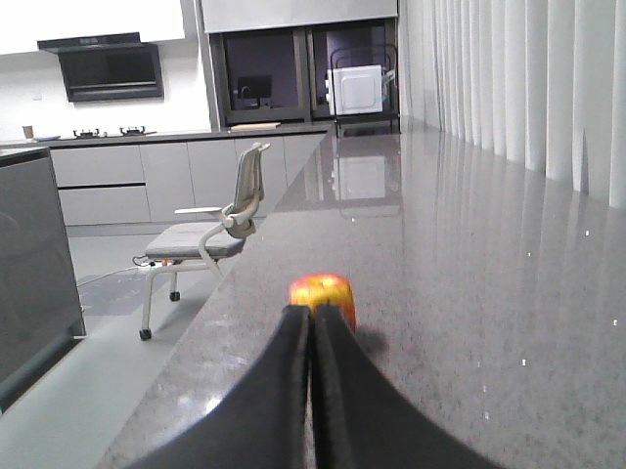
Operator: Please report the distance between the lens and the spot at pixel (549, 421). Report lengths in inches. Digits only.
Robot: 13.9
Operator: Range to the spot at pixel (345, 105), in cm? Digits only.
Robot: 276.2
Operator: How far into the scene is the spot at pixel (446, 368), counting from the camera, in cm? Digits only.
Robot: 42.6
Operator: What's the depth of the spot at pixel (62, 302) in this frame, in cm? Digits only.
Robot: 224.7
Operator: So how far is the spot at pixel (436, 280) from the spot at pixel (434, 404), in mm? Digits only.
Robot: 256
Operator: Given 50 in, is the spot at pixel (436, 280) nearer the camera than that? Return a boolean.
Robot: True
